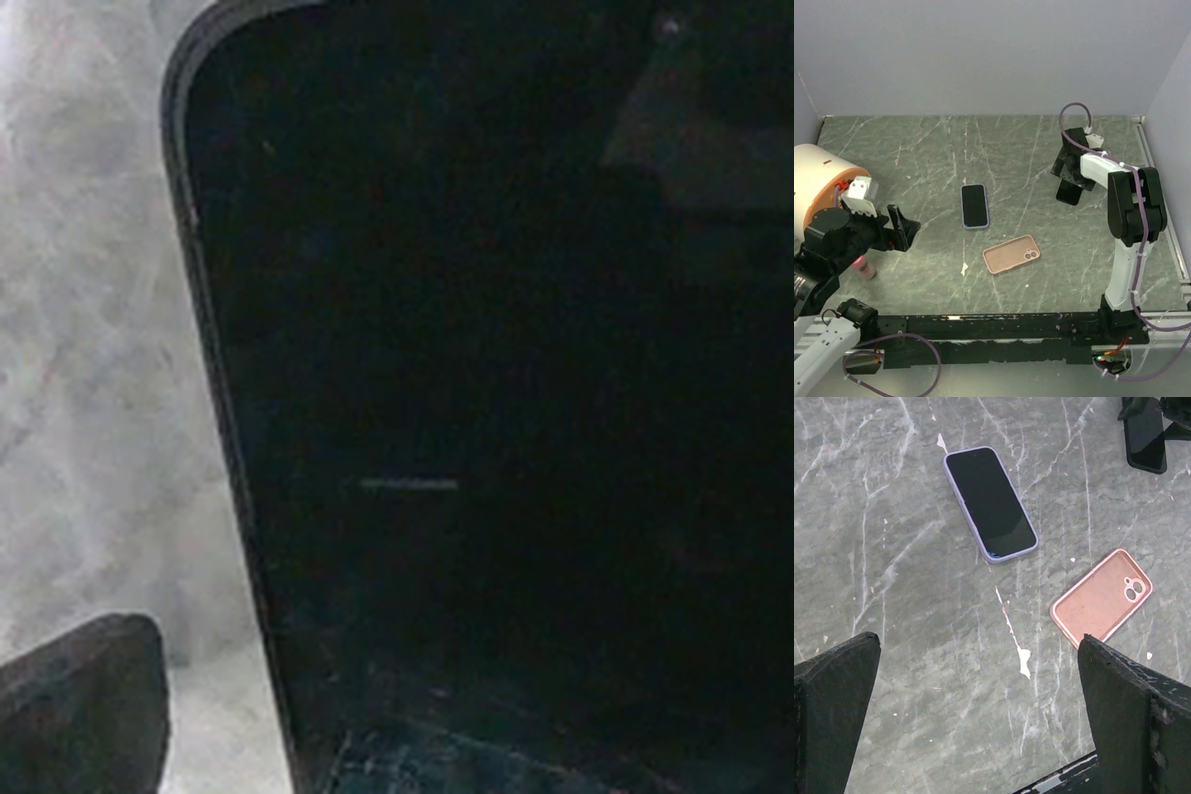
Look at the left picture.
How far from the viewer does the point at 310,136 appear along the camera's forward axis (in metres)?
0.144

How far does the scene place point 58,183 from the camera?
15.3cm

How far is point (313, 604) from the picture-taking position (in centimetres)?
15.3

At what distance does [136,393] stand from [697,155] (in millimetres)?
56

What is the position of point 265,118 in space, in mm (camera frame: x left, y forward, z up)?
(11, 145, 24)

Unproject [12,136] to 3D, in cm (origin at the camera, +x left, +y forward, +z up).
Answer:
(3.3, 15.3, 2.3)

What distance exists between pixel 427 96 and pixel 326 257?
17 mm

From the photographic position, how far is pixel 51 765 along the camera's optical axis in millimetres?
129

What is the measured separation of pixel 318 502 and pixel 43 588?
30 millimetres

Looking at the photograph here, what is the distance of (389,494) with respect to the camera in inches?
5.87

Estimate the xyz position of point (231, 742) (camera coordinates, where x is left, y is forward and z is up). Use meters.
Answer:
(0.015, 0.162, -0.034)

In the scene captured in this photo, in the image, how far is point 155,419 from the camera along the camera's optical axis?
156 millimetres

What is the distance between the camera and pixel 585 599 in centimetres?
14.7

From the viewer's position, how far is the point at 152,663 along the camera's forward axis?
0.503ft

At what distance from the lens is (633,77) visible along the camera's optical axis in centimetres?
13.7
